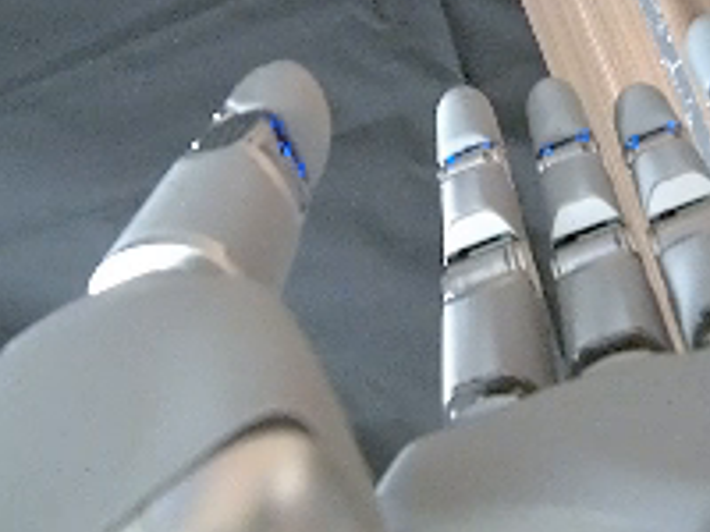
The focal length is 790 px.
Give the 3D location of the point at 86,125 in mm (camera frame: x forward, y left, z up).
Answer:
(525, 164, 84)

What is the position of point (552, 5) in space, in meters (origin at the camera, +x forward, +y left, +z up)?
(0.347, -0.092, 0.111)

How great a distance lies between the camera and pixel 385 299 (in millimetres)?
507

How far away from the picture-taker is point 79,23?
0.51m

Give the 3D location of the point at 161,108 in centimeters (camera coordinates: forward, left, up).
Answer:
(51.3, 11.7, 9.3)

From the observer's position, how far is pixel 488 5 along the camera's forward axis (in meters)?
0.46

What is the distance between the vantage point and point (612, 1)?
243 mm

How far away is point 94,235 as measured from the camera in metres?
0.54

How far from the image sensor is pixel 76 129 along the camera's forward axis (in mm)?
527

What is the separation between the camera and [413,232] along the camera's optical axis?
0.49m

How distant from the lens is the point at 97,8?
0.51 metres

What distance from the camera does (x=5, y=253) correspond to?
0.55 meters
